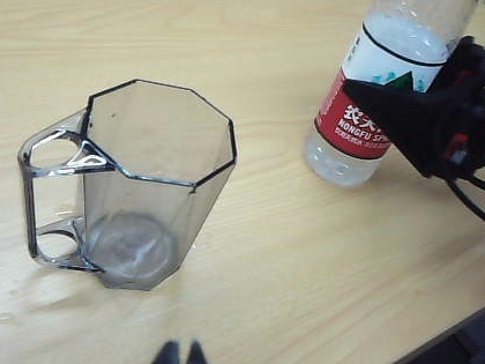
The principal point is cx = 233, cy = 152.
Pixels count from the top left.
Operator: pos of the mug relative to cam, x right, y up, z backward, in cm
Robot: -4.0, -1.6, -24.8
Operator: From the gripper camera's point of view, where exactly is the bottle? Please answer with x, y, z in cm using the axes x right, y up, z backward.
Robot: 11.6, 10.0, -34.7
